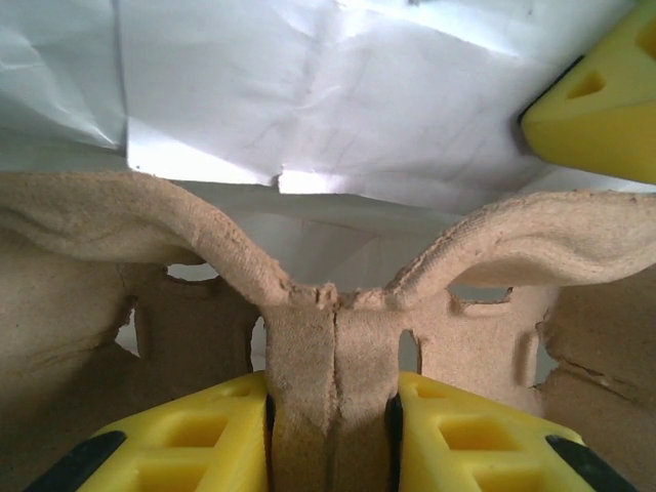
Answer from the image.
<question>So how far away from us is point (584, 428) in this picture (inches)?</question>
<answer>4.6 inches</answer>
<question>Distance of point (501, 30) from the lens (inches)?</question>
<answer>2.7 inches</answer>
<question>Point (416, 324) — depth (inches)?</question>
<answer>4.0 inches</answer>
<question>camera to point (181, 203) distance pls
Answer in inches.</question>
<answer>2.7 inches</answer>
<question>How far into the scene is point (324, 404), counting from the camera (inches)?</question>
<answer>2.7 inches</answer>
